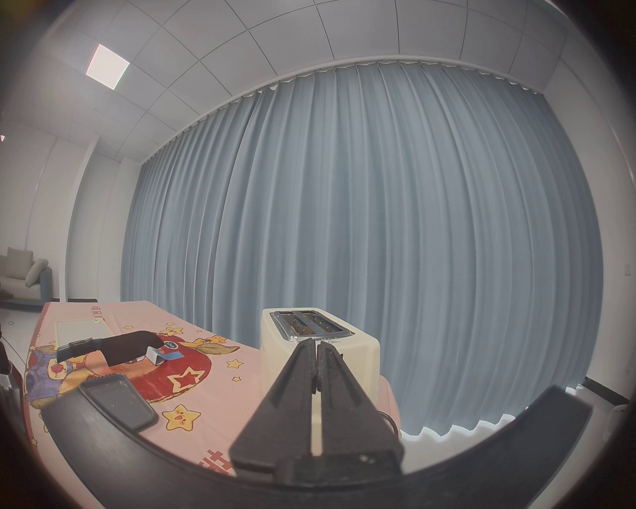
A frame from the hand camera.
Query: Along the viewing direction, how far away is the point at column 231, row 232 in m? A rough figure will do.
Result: 1.13 meters
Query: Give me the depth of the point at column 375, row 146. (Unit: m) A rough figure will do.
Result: 0.90 meters
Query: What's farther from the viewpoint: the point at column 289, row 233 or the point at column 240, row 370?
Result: The point at column 289, row 233
